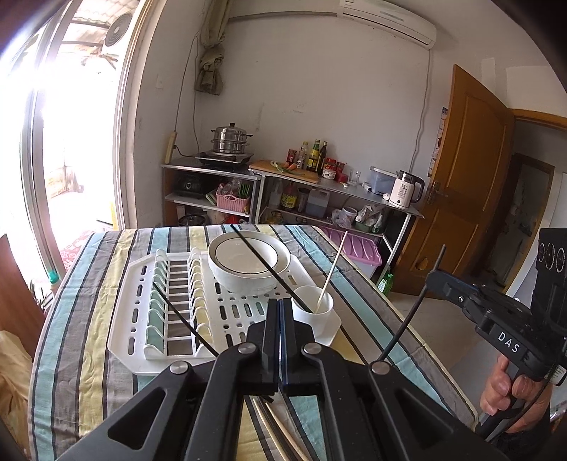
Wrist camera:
So how far away from us is the drying rack at (141, 312) in this picture? -> It's about 0.31 meters away.
Determine the distance from the drying rack at (141, 312) to the point at (201, 214). -> Close to 1.47 meters.
What's the camera depth reading for the point at (350, 74)? -> Close to 1.23 meters.
what is distance of the point at (190, 315) to the camera -> The point at (190, 315) sits about 0.34 meters away.
Find the depth of the point at (201, 214). -> I'd estimate 1.67 meters.
